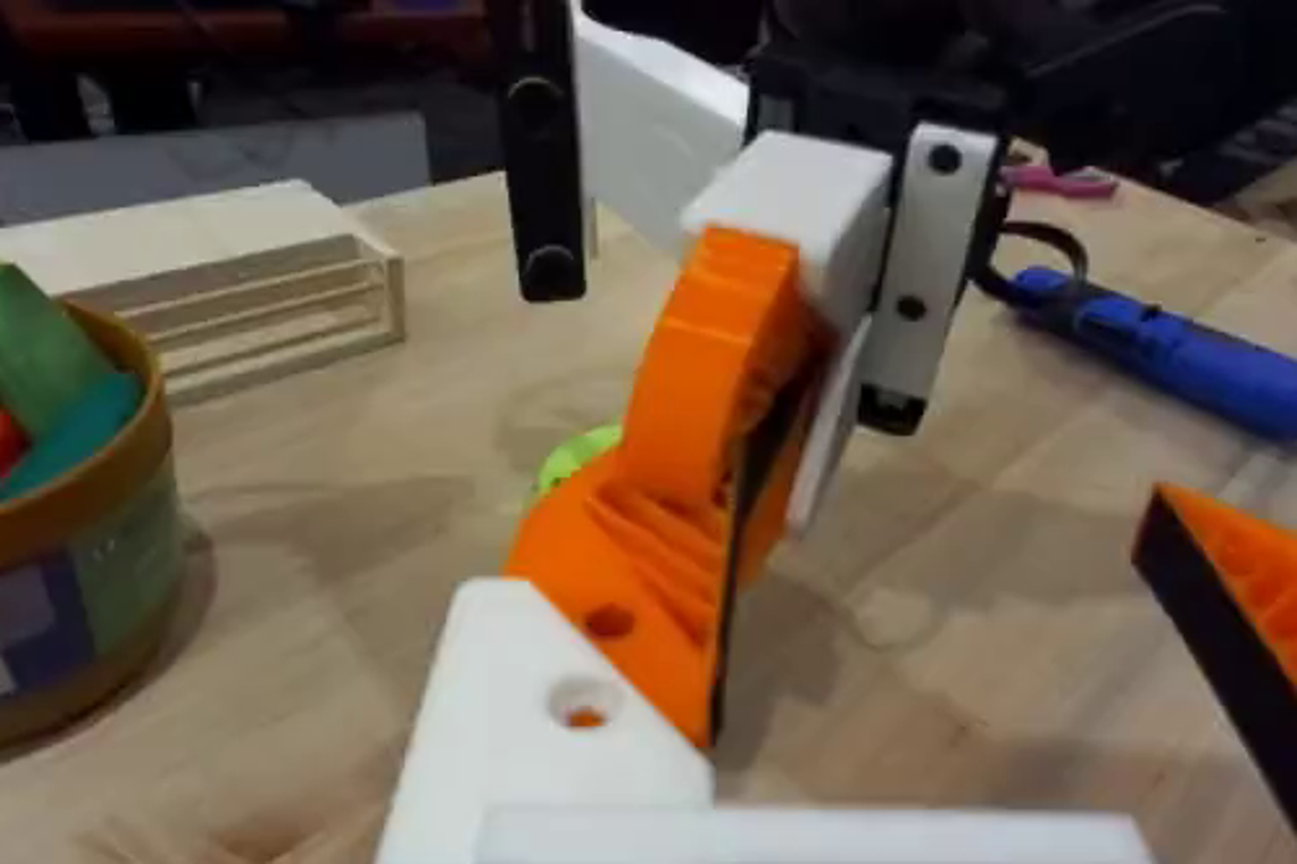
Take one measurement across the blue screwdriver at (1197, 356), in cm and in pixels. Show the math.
Real size ≈ 4.3 cm
Opposite edges: (1181, 398), (1208, 330)
Size in pixels = sqrt((1208 - 1181)^2 + (398 - 330)^2) = 73 px
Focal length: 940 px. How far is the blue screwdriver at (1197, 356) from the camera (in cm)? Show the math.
Depth = focal length * real size / size in pixels = 940 * 4.3 / 73 = 55.4 cm
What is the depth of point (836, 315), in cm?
19.7
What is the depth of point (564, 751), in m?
0.097
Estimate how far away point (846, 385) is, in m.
0.232
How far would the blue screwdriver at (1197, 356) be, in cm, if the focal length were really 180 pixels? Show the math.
Depth = focal length * real size / size in pixels = 180 * 4.3 / 73 = 10.6 cm
